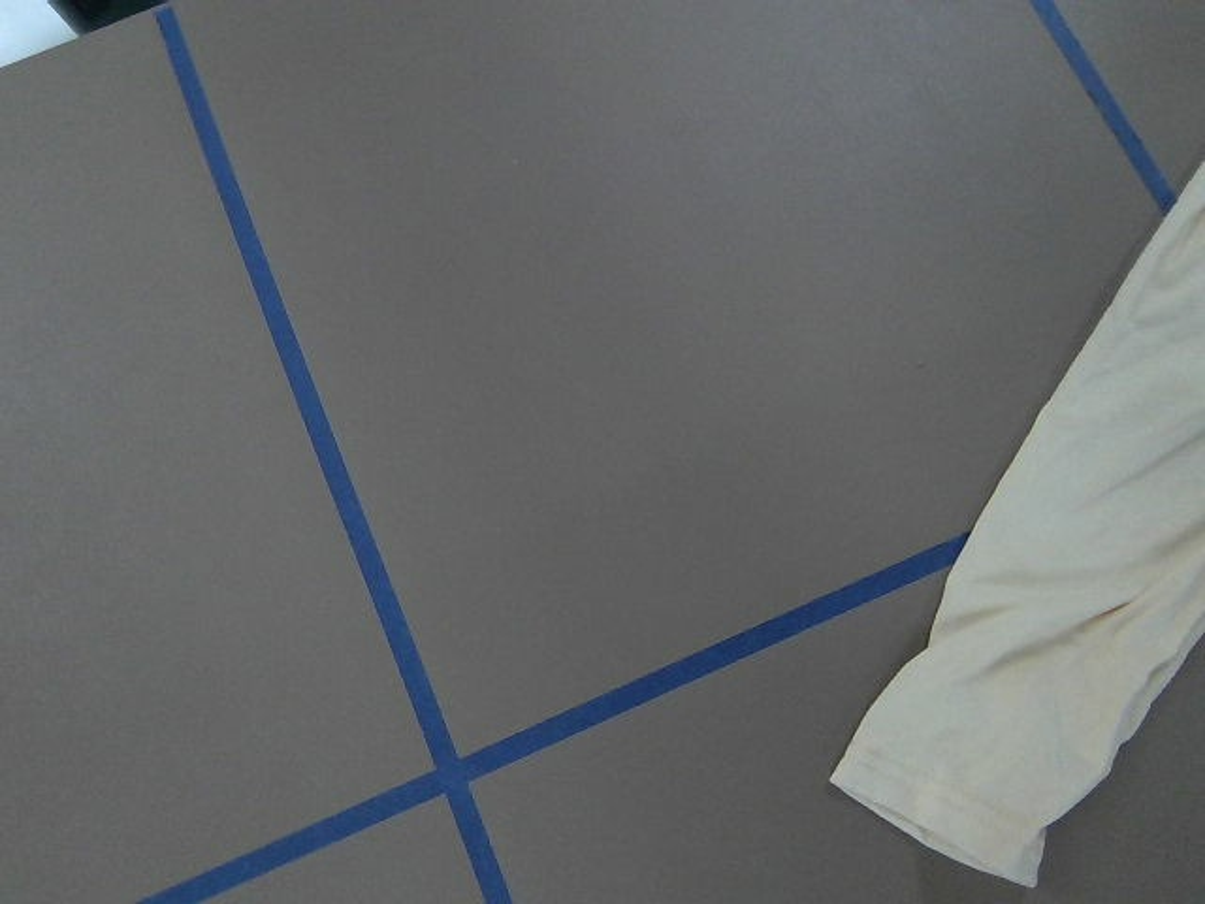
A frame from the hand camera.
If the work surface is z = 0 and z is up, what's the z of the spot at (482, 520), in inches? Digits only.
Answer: 0.0
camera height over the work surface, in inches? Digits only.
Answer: 14.7
